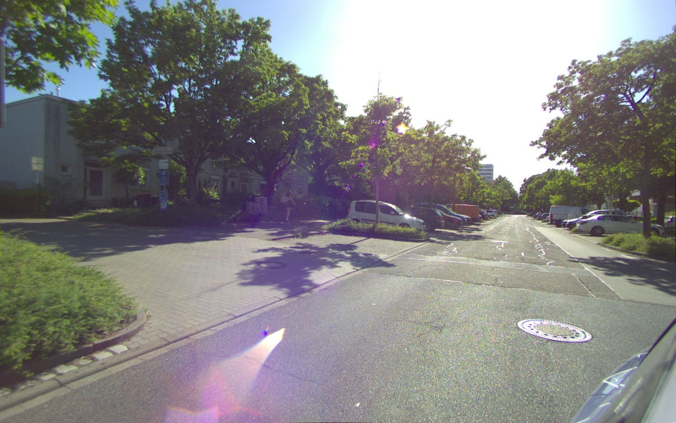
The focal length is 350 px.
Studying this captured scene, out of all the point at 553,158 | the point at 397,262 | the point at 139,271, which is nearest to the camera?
the point at 139,271

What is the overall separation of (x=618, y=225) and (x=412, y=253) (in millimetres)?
20420

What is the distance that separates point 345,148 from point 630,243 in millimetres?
17305

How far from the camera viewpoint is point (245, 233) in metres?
13.3

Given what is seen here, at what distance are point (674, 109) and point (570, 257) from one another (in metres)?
6.75

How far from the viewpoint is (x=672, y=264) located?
10092mm

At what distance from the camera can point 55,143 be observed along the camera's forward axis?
20098 mm

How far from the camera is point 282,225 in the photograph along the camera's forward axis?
17.6 m

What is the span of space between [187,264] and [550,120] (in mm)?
19332

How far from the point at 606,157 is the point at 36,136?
96.2ft

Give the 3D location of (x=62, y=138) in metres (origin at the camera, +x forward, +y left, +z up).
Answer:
(20.39, 15.83, 3.88)

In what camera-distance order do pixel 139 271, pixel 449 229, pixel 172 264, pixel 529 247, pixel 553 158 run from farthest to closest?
pixel 449 229 → pixel 553 158 → pixel 529 247 → pixel 172 264 → pixel 139 271

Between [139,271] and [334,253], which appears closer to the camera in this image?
[139,271]

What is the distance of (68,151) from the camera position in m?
20.7

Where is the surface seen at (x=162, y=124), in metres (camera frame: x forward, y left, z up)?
(18.07, 8.82, 4.13)

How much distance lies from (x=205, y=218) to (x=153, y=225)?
7.54ft

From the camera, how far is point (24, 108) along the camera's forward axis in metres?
20.8

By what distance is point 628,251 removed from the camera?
1355 centimetres

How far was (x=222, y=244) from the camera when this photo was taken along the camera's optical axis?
33.8 feet

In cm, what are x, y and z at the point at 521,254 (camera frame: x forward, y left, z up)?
(1115, -599, -144)

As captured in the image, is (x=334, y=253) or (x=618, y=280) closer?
(x=618, y=280)

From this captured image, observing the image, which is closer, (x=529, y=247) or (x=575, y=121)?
(x=529, y=247)

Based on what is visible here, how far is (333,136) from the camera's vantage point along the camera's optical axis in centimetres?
2593
